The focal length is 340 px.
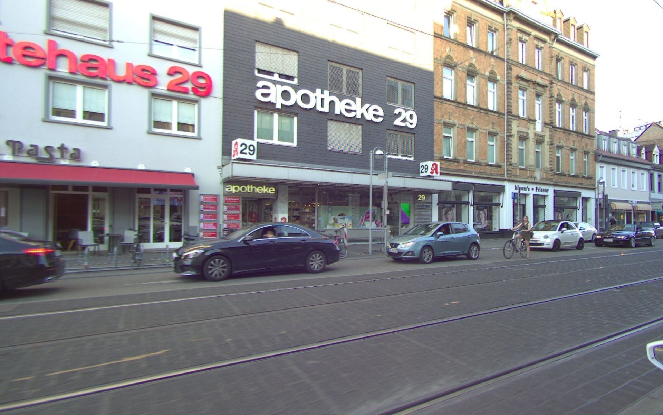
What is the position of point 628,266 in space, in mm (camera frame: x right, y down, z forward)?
(8466, 1548, 9783)

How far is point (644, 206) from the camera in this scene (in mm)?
37237

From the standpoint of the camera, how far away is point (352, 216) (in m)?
19.4

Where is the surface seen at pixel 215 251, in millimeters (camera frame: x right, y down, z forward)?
(-2904, 986, 8326)

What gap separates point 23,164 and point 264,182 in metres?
8.68

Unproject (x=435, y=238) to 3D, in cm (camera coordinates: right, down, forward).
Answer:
(358, 95, 1199)

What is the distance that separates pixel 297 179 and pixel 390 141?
24.4 ft

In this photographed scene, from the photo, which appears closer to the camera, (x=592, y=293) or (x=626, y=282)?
(x=592, y=293)

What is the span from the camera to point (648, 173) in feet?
130

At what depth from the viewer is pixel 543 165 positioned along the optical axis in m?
28.0

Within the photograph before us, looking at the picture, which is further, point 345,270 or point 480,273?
point 345,270

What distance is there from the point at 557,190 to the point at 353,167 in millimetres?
20878

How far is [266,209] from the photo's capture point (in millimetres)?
18610

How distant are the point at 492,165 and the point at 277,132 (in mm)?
16701

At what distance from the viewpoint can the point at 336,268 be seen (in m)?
10.1

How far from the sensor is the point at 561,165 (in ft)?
97.7

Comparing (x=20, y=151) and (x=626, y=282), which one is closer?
(x=626, y=282)

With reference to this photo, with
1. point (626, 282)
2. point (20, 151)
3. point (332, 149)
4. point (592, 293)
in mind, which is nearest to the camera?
point (592, 293)

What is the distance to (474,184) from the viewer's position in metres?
23.9

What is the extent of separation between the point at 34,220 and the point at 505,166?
1077 inches

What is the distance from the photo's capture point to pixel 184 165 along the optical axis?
14.6 metres

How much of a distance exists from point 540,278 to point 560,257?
5.32m

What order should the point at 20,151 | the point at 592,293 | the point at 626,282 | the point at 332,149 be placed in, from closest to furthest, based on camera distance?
1. the point at 592,293
2. the point at 626,282
3. the point at 20,151
4. the point at 332,149
